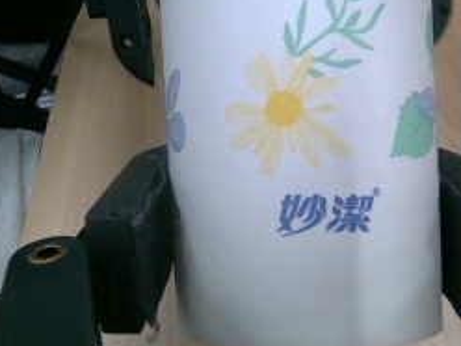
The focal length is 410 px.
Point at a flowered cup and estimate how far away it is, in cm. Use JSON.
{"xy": [296, 8], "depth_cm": 7.0}
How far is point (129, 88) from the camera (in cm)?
29.3
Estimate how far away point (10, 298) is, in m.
0.06
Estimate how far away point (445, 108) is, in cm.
24.6
